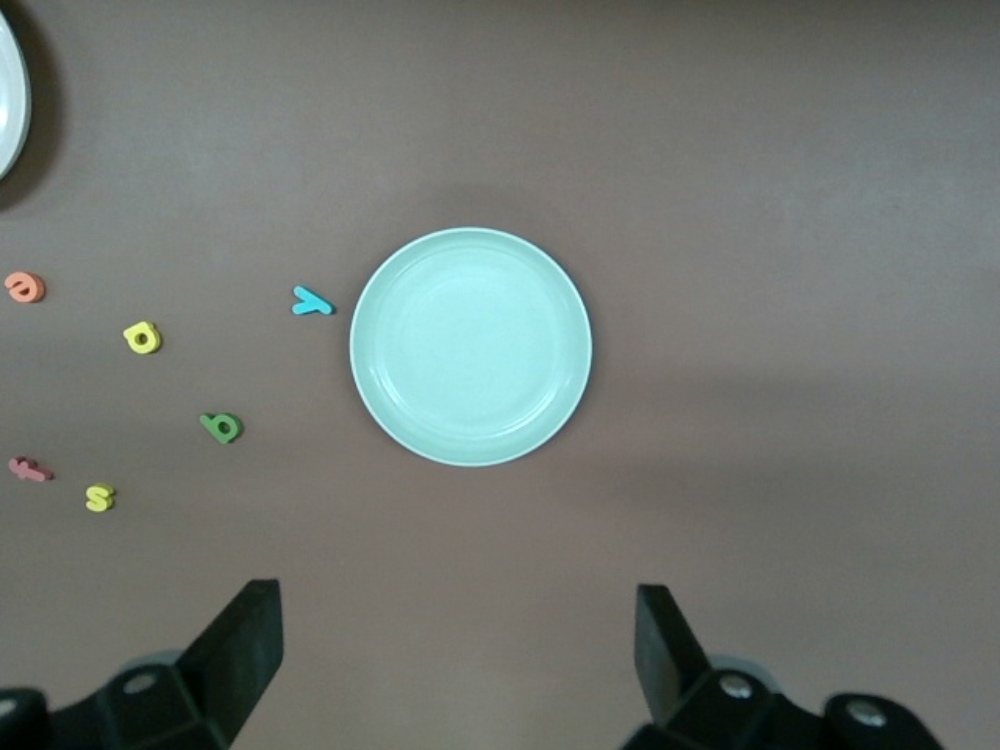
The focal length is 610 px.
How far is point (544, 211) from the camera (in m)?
0.498
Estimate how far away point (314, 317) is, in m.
0.519
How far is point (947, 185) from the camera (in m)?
0.490
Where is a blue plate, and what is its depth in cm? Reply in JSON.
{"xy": [471, 328], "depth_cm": 51.3}
